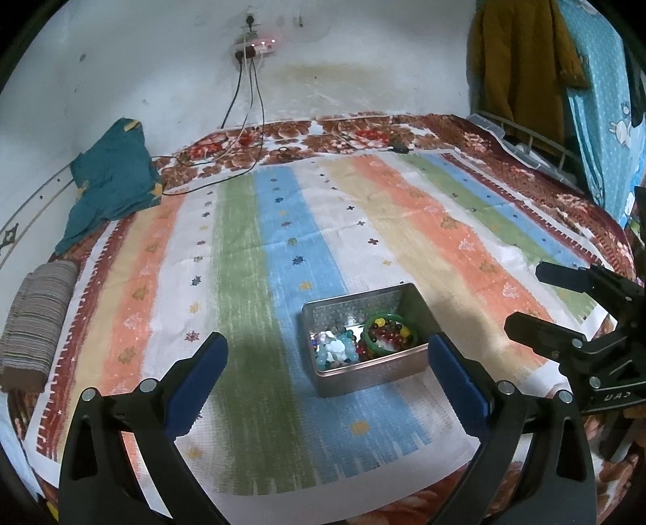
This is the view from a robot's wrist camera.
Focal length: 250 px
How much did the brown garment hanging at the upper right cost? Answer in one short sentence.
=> I can't tell its price from the photo.
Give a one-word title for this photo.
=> Bedroom
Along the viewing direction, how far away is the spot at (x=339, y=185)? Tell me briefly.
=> Approximately 0.632 meters.
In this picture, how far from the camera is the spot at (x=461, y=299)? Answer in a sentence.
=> The spot at (x=461, y=299) sits about 0.349 meters away.
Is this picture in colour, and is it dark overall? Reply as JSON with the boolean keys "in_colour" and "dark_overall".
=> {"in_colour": true, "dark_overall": false}
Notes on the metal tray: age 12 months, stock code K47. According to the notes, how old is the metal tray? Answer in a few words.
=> 12 months
